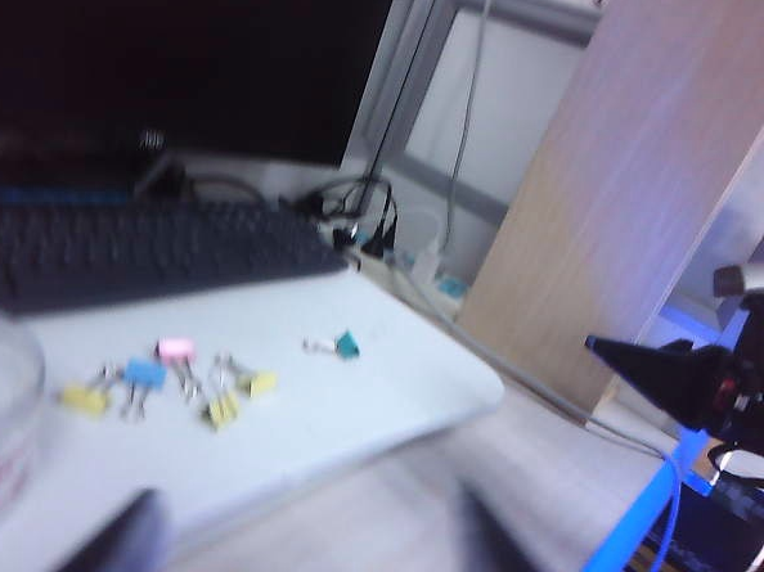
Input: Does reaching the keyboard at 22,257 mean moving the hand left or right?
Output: left
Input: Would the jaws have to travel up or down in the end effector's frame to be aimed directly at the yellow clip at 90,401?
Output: down
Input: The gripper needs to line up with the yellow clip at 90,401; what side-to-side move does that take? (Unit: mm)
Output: left: 159
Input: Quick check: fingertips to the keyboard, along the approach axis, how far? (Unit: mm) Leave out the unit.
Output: 312
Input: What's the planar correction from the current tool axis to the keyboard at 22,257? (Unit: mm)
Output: left: 244, down: 125
